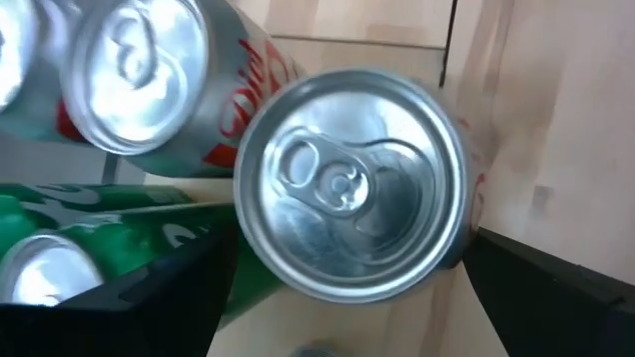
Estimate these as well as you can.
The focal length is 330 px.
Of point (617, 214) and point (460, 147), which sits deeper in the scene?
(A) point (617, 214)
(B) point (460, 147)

A

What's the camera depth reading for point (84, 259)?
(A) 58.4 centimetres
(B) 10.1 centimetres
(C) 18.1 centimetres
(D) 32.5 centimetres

B

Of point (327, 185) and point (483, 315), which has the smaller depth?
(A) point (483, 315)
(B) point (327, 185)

B

